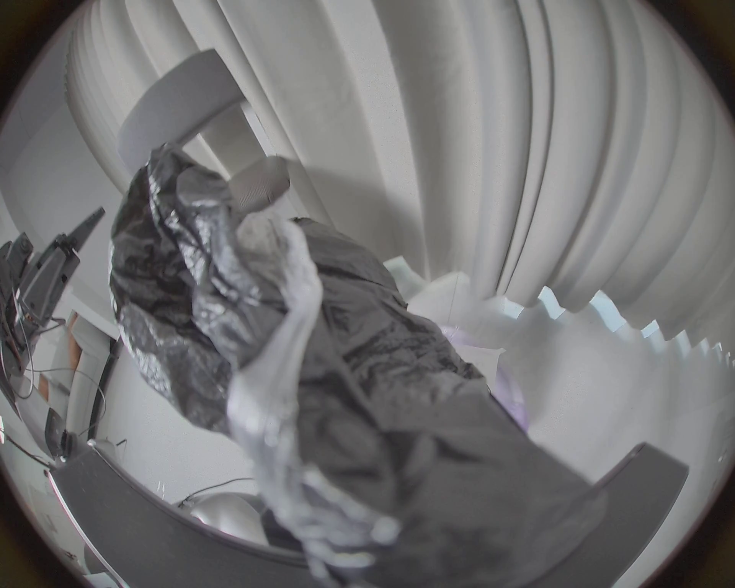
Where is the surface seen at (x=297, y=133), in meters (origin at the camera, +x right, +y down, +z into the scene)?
(-0.138, -0.315, 0.313)

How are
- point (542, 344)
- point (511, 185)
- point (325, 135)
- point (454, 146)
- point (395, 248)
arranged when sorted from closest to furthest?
point (511, 185) → point (454, 146) → point (325, 135) → point (542, 344) → point (395, 248)

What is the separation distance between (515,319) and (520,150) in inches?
16.11

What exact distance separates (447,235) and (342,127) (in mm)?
328

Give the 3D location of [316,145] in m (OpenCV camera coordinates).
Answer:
(-0.104, -0.301, 0.339)

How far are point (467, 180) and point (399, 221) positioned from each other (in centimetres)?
20.4

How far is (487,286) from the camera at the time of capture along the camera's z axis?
0.438 meters

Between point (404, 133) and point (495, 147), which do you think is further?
point (404, 133)

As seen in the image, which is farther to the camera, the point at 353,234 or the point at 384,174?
the point at 353,234

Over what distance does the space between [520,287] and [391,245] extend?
0.378m

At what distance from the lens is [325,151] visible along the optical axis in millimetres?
352

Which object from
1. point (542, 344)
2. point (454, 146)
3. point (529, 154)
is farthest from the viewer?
point (542, 344)

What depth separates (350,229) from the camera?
523mm

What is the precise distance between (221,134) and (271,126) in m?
0.242

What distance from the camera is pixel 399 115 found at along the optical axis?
0.234m

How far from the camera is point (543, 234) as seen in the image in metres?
0.265

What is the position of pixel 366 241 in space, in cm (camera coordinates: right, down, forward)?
(-0.4, -15.4, 57.4)

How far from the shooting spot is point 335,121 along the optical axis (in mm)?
308

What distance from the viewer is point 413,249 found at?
0.509m

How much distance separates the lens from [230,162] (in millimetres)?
492

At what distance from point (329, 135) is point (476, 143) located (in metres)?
0.275

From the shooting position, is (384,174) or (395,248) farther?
(395,248)

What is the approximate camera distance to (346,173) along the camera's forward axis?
400mm
